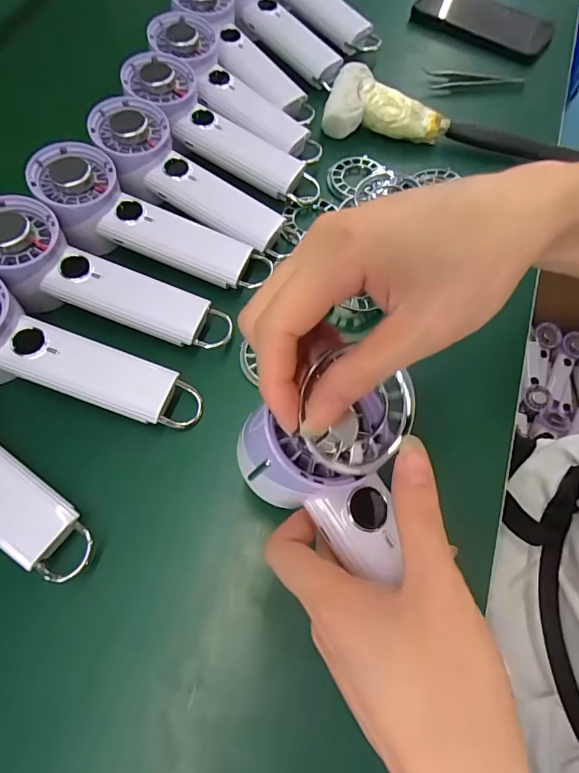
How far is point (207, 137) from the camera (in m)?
0.390
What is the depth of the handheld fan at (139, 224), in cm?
36.3
